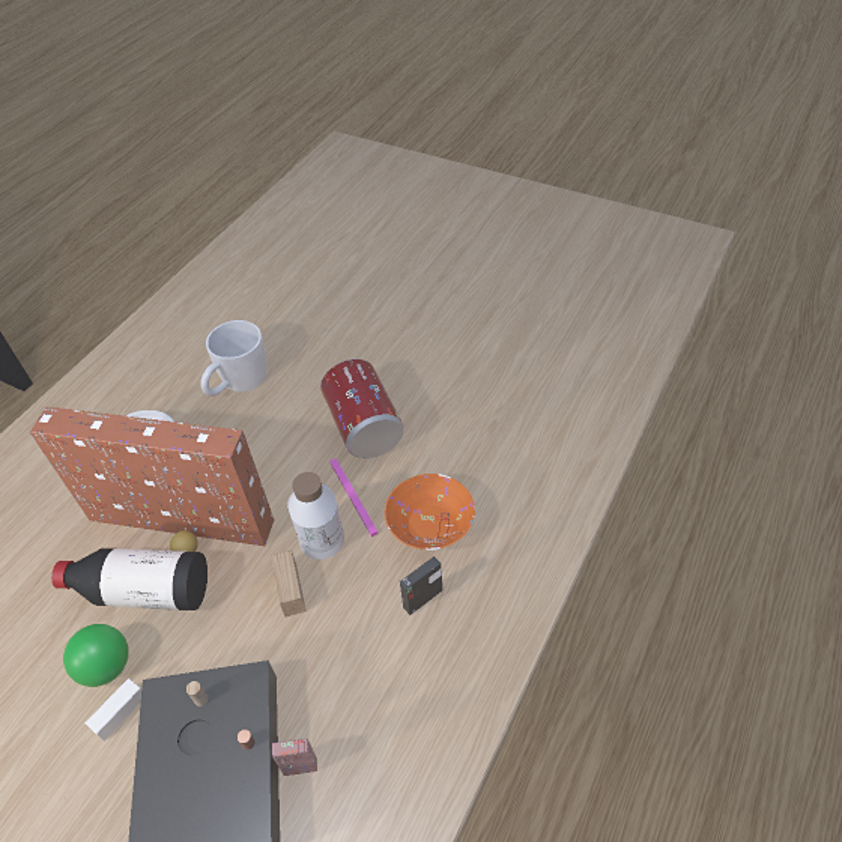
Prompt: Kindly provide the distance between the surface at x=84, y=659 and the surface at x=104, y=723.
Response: approx. 0.064 meters

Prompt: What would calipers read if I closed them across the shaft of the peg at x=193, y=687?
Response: approx. 0.013 meters

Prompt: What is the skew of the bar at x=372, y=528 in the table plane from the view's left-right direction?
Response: approx. 63 deg

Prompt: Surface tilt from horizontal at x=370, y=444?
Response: approx. 90 deg

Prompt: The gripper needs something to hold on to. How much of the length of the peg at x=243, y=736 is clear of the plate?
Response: approx. 0.019 meters

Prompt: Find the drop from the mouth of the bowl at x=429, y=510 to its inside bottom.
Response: approx. 0.028 meters

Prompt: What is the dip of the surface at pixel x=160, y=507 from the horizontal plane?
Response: approx. 90 deg

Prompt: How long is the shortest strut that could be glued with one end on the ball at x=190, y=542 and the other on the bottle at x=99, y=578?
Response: approx. 0.009 meters

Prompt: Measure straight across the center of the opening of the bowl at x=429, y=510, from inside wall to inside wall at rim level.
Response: approx. 0.099 meters

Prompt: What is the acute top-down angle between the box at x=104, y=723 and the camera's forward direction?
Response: approx. 40 deg

